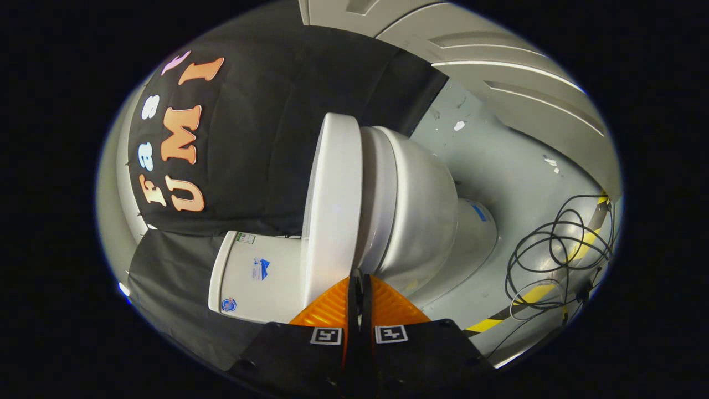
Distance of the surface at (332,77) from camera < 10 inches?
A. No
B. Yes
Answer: A. No
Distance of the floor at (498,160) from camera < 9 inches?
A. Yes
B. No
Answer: B. No
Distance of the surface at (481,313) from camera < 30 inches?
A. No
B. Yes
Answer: B. Yes
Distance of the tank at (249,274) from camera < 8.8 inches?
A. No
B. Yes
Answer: A. No
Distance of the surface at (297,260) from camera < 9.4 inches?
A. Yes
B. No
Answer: B. No
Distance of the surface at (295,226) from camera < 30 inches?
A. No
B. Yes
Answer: A. No
